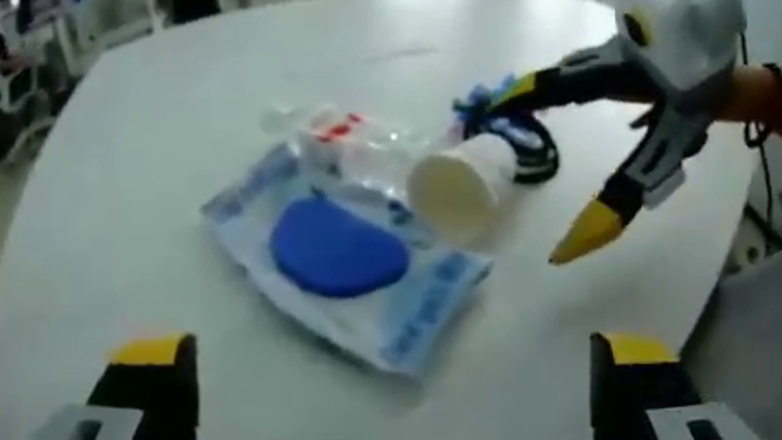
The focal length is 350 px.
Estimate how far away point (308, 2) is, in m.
0.910
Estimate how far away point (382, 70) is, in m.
0.516
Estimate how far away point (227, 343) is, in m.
0.196
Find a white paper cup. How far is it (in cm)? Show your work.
Position in the image: (460, 186)
Opposite edges: (436, 153), (497, 213)
Apparent size = sqrt((497 - 436)**2 + (213 - 153)**2) = 86 px
Physical size ~ 6.1 cm
Distance = focal length * physical size / apparent size = 350 * 6.1 / 86 = 24.8 cm
